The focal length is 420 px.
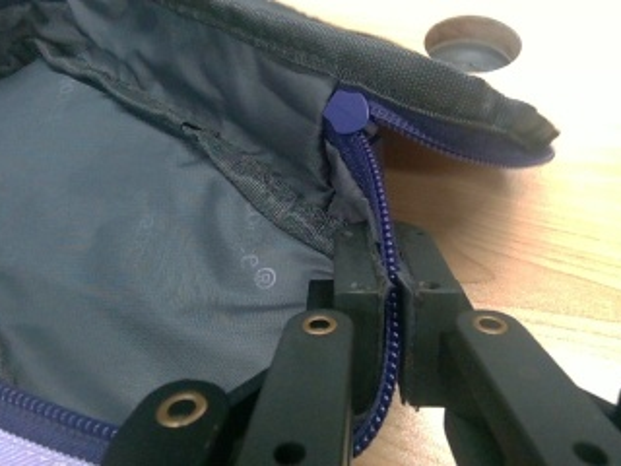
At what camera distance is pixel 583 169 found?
0.166 m

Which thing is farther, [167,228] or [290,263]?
[167,228]

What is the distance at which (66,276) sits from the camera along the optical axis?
0.158 m

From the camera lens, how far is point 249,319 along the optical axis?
0.132 m

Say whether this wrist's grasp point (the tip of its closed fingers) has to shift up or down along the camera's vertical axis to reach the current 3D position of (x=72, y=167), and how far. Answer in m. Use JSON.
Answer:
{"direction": "up", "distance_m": 0.034}

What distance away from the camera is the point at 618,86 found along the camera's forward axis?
18.7 cm

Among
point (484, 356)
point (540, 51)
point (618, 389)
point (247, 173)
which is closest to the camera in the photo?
point (484, 356)

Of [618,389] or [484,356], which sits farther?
[618,389]

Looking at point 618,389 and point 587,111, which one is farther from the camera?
point 587,111

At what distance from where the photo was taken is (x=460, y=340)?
0.220 ft

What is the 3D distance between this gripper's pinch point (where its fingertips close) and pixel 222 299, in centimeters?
5.6

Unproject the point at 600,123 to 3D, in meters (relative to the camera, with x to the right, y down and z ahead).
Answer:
(0.129, -0.049, 0.177)

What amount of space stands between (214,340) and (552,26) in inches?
9.07

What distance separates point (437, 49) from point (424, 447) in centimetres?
19.0

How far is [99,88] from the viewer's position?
194 mm

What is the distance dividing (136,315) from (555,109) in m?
0.193

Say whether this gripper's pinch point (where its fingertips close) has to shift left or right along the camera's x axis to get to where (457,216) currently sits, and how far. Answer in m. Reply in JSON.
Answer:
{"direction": "right", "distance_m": 0.041}

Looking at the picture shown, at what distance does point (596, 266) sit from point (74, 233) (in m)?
0.197

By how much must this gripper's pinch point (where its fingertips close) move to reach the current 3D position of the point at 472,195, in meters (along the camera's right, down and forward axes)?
(0.049, -0.022, 0.056)

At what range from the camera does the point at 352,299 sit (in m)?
0.077

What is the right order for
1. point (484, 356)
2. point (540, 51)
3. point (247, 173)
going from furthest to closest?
point (540, 51) → point (247, 173) → point (484, 356)

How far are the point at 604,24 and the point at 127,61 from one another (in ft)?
0.785

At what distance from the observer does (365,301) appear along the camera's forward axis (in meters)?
0.077

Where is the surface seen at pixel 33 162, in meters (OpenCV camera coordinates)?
(-0.116, -0.030, 0.187)

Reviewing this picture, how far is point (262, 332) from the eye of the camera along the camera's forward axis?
127 mm

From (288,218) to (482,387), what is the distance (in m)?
0.104

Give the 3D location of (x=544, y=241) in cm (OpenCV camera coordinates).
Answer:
(8.8, 0.3, 15.2)
